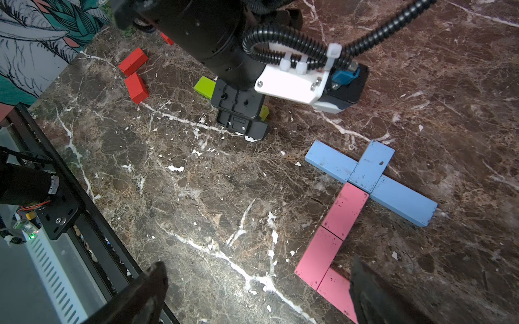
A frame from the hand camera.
Operator: I want to know how far the pink block at <345, 211> is from the camera.
Robot: 21.9 cm
Operator: Looking at this picture, how long is the pink block at <345, 211>?
Robot: 6.0 cm
Operator: What's the depth to the red block at <137, 57>?
Robot: 39.5 cm
